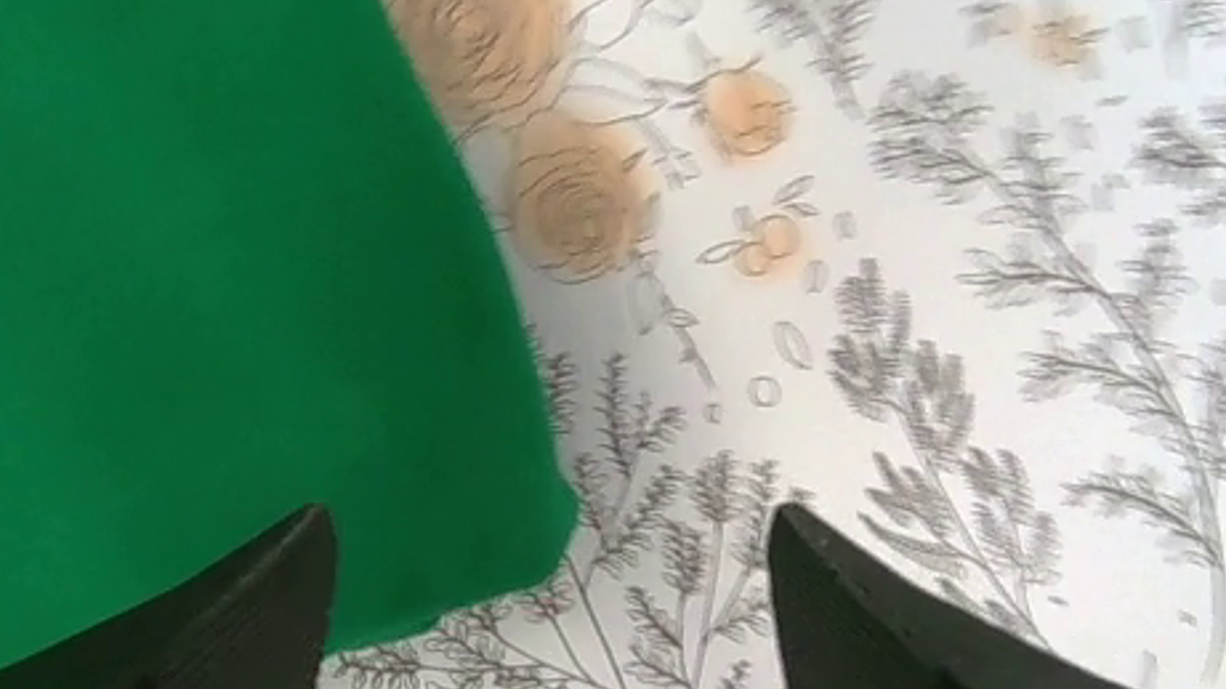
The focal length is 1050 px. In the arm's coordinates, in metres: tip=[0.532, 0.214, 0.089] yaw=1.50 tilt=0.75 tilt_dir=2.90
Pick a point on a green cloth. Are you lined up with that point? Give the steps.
Green cloth: at (107, 267)
Going straight down, the gripper lands at: (517, 464)
Error right in the image ≈ -0.072 m
Error up in the image ≈ 0.036 m
Image right, in the arm's axes = (cos(yaw), sin(yaw)) = (cos(1.50), sin(1.50)) = (0.071, 0.997)
Image up, in the arm's axes = (-sin(yaw), cos(yaw)) = (-0.997, 0.071)
Move = error right × image right + error up × image up = -0.072 × (0.071, 0.997) + 0.036 × (-0.997, 0.071) = (-0.041, -0.069) m
Target = tip + move = (0.532, 0.214) + (-0.041, -0.069) = (0.491, 0.145) m
Length of the move = √((-0.041)² + (-0.069)²) = 0.080 m
Lined up (within 0.02 m)? 0.080 ≥ 0.02, so no
